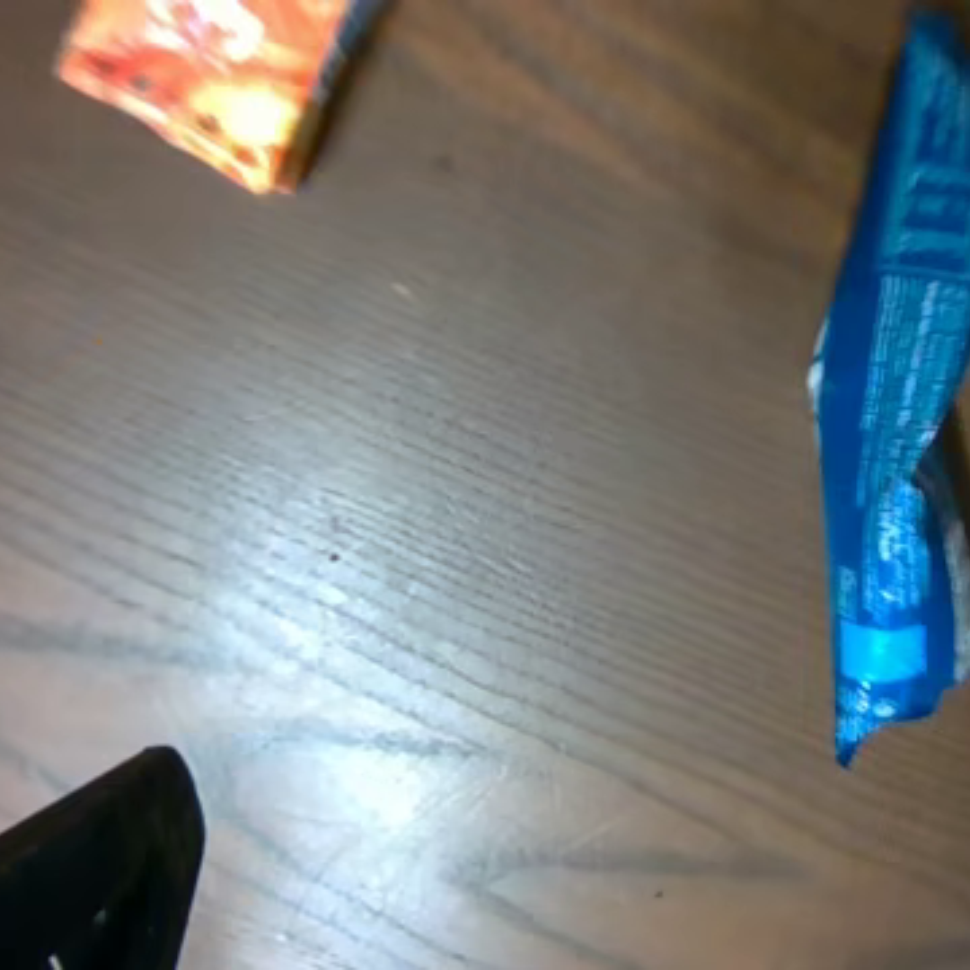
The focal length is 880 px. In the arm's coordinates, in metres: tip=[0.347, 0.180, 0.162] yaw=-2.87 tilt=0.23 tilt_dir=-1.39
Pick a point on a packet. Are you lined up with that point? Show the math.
Packet: pixel (963, 138)
Where the gripper would land: (604, 487)
Offset right in the picture ≈ 0.081 m
Offset up in the picture ≈ 0.091 m
Picture right, in the arm's axes = (cos(yaw), sin(yaw)) = (cos(-2.87), sin(-2.87)) = (-0.963, -0.268)
Picture up, in the arm's axes = (-sin(yaw), cos(yaw)) = (0.268, -0.963)
Move = offset right × picture right + offset up × picture up = 0.081 × (-0.963, -0.268) + 0.091 × (0.268, -0.963) = (-0.054, -0.109) m
New position = tip + move = (0.347, 0.180) + (-0.054, -0.109) = (0.293, 0.071) m
Distance to move = √((-0.054)² + (-0.109)²) = 0.122 m
Lined up (within 0.02 m)? 0.122 ≥ 0.02, so no
